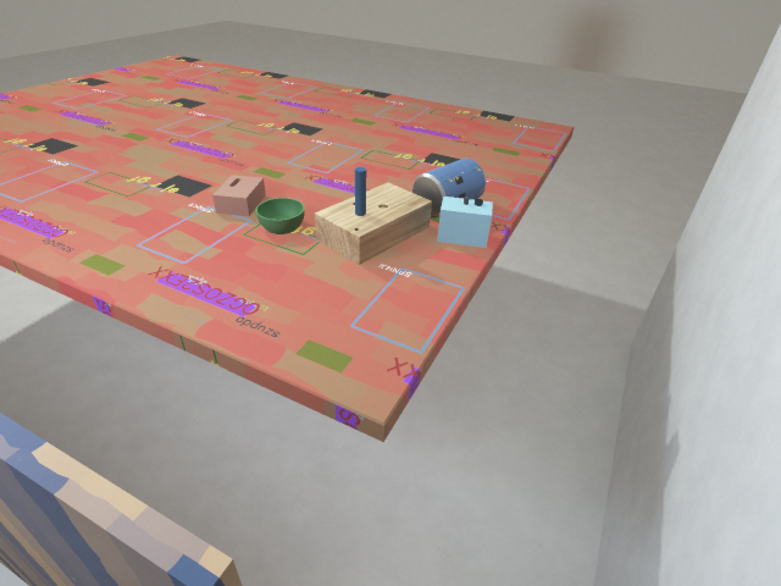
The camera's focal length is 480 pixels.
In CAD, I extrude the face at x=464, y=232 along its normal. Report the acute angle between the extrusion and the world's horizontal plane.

0°.

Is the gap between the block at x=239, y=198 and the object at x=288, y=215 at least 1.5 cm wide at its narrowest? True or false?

True.

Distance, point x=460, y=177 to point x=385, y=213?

15.4 cm.

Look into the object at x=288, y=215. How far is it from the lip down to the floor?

2.7 cm.

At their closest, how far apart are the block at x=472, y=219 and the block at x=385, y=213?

1.7 cm.

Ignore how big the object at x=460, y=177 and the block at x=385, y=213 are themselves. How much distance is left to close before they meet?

1.9 cm.

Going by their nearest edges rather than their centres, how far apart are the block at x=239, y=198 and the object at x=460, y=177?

25.7 cm.

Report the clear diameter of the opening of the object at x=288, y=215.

6.9 cm.

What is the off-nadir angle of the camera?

53°.

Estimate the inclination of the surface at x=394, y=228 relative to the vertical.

0°.

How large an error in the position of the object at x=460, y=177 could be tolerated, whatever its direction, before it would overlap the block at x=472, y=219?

0.9 cm.

